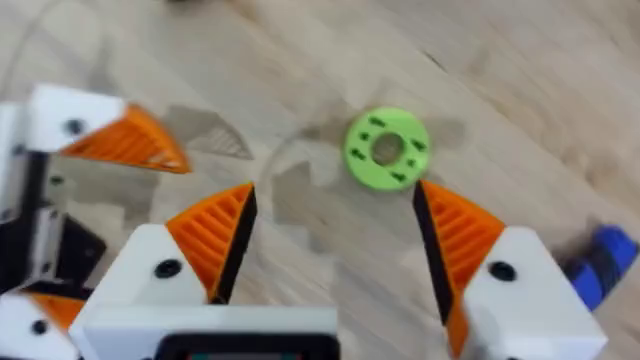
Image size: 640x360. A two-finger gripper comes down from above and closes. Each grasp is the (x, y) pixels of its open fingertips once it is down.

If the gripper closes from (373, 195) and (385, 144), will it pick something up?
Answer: Yes

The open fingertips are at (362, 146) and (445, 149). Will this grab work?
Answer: No

